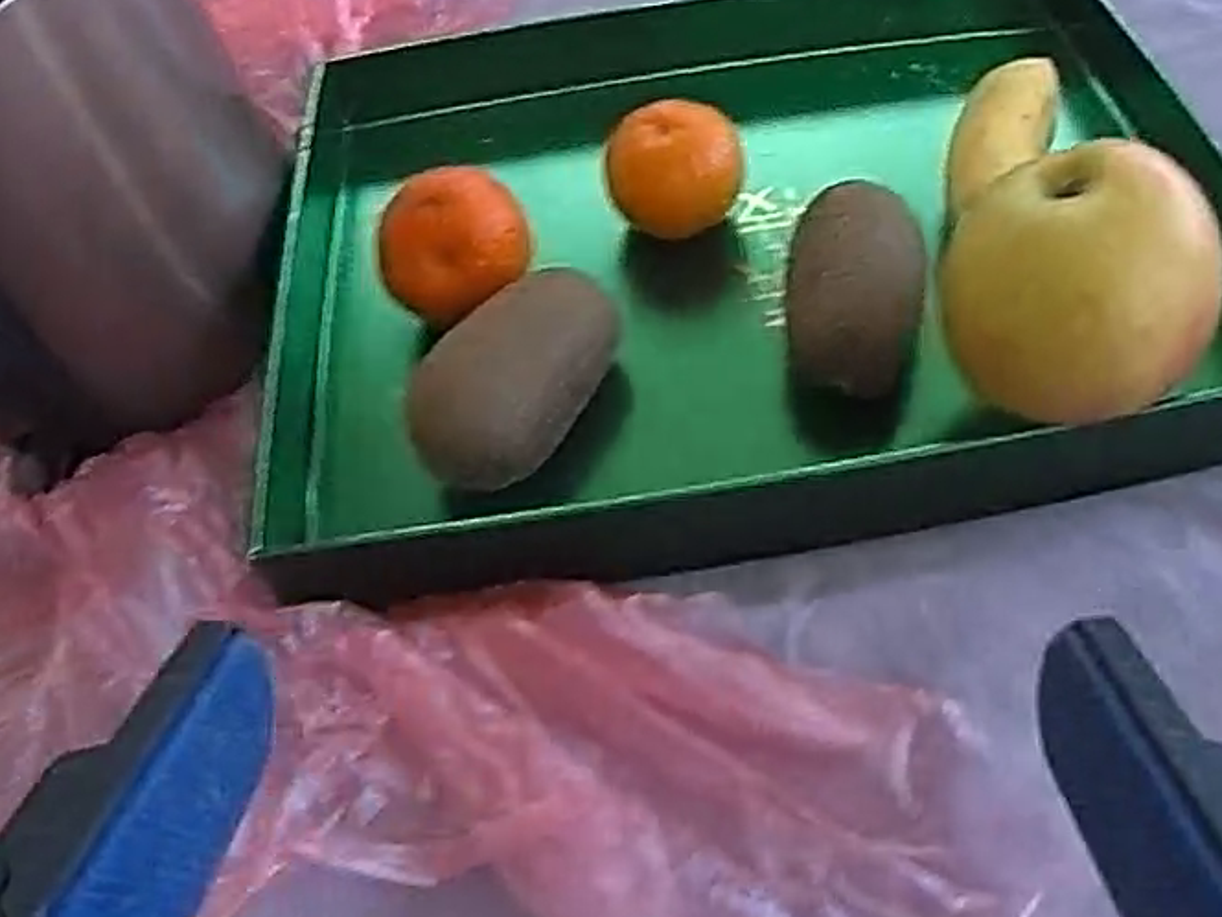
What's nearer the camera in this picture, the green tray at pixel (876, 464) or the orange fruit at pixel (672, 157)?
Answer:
The green tray.
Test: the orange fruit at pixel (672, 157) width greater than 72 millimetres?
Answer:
No.
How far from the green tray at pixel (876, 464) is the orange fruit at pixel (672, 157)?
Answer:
12.8 centimetres.
